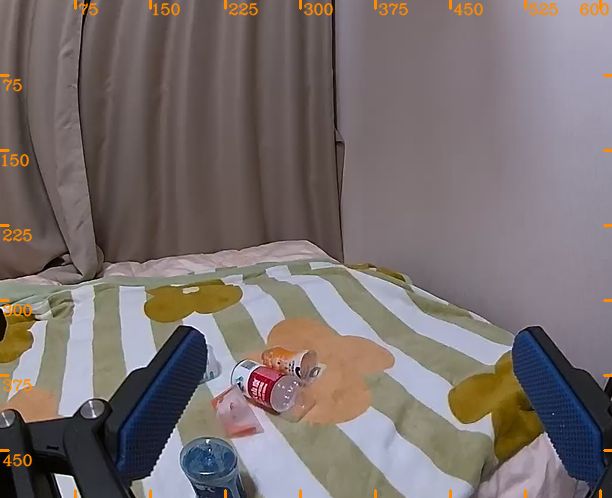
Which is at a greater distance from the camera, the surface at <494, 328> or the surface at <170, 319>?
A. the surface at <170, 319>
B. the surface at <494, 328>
A

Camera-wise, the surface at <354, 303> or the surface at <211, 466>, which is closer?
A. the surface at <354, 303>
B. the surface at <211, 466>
B

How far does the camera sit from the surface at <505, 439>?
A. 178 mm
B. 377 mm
B

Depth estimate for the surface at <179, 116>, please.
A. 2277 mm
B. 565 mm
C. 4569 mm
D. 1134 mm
D

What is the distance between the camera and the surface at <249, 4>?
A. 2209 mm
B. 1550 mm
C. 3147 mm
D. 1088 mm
D

